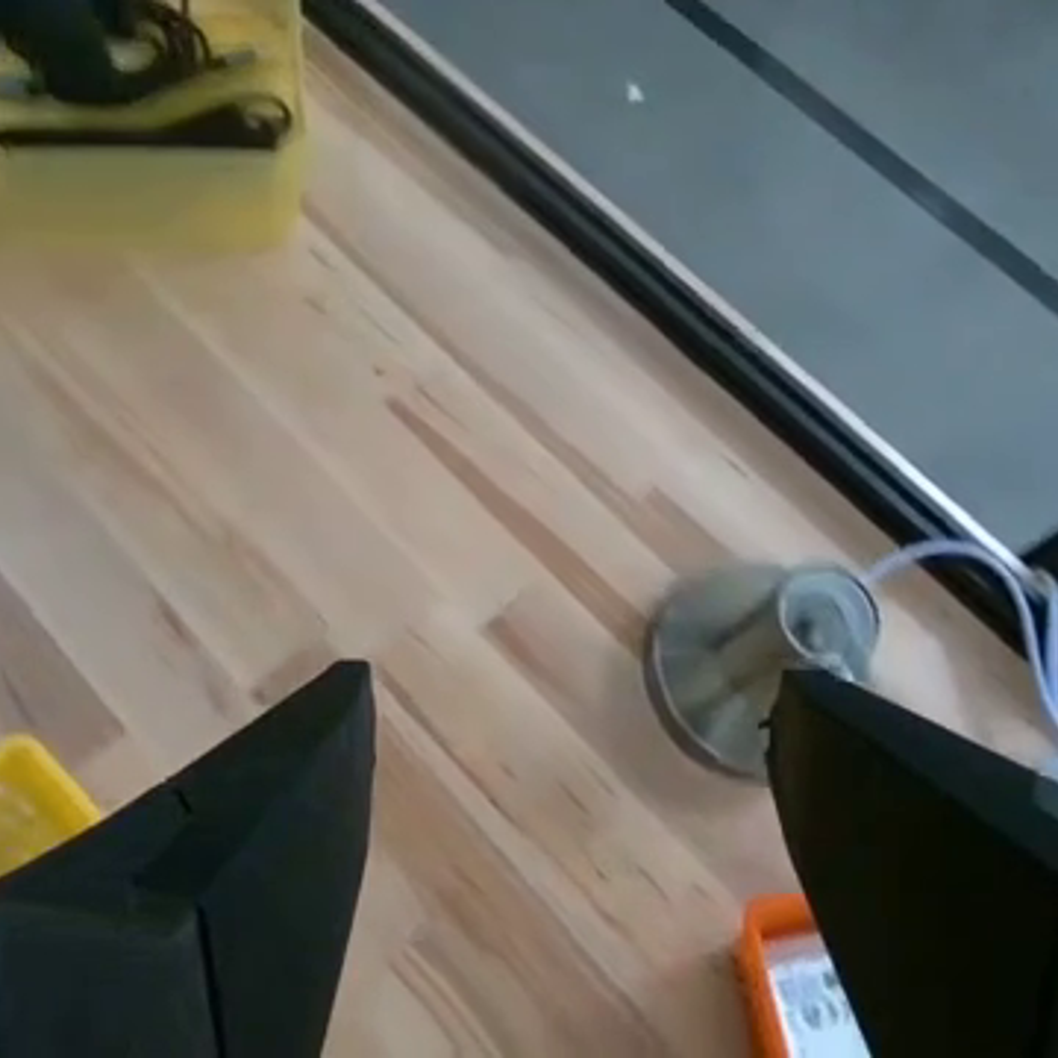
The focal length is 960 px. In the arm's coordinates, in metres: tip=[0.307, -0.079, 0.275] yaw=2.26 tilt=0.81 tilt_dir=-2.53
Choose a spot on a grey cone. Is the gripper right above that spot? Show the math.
Grey cone: at (756, 662)
Where the gripper would land: (450, 905)
Error right in the picture ≈ 0.120 m
Error up in the picture ≈ 0.091 m
Picture right, in the arm's axes = (cos(yaw), sin(yaw)) = (cos(2.26), sin(2.26)) = (-0.636, 0.772)
Picture up, in the arm's axes = (-sin(yaw), cos(yaw)) = (-0.772, -0.636)
Move = error right × picture right + error up × picture up = 0.120 × (-0.636, 0.772) + 0.091 × (-0.772, -0.636) = (-0.147, 0.035) m
Goal = tip + move = (0.307, -0.079) + (-0.147, 0.035) = (0.160, -0.044) m
Distance to move = √((-0.147)² + 0.035²) = 0.151 m
Lined up (within 0.02 m)? 0.151 ≥ 0.02, so no
